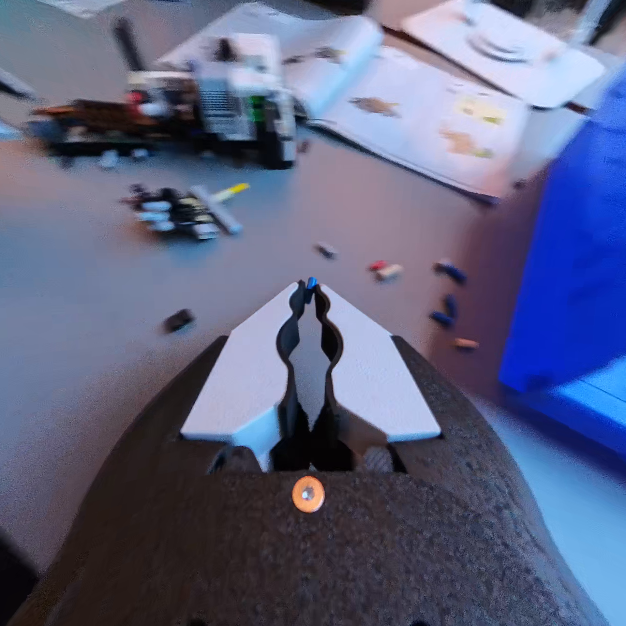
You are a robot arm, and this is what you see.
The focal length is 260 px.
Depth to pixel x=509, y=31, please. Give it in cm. It's about 35.3 centimeters away.
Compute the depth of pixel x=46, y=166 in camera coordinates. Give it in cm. It's about 22.1 centimeters away.
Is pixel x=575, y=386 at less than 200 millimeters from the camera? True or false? true
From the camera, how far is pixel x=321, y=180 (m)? Pixel x=321, y=180 sits about 0.238 meters away.
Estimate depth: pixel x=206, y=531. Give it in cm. Its depth is about 4.5 centimeters.
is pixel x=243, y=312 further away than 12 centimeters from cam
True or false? true
